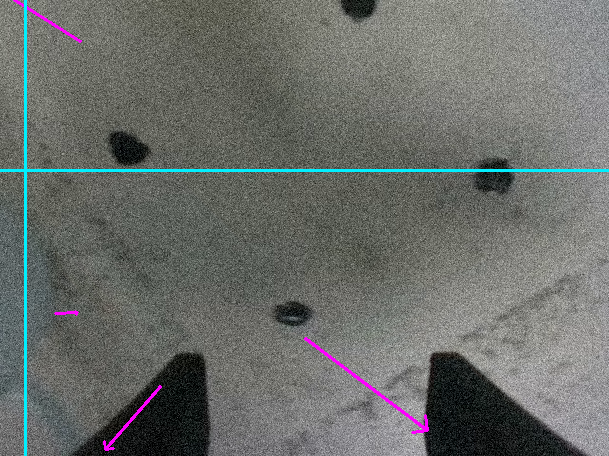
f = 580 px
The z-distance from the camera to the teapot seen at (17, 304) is 174 mm.
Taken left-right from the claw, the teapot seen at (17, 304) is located 90 mm to the left.
